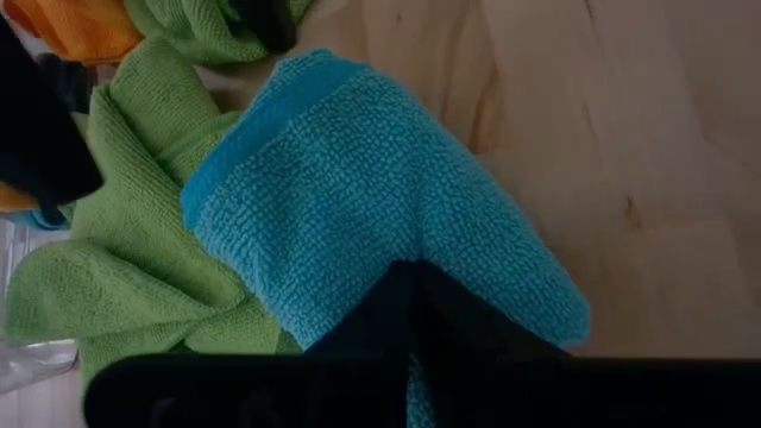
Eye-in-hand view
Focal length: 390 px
- In the picture, does the blue cloth at (339, 188) sit to the left or to the right of the jaws of the gripper?
(A) left
(B) right
- (A) left
- Assuming the blue cloth at (339, 188) stays put, should the orange towel at (86, 29) be carried down or up in the picture to reach it?
(A) down
(B) up
- (A) down
- right or left: where does the blue cloth at (339, 188) have to go to get to the orange towel at (86, 29)?
(A) left
(B) right
- (A) left
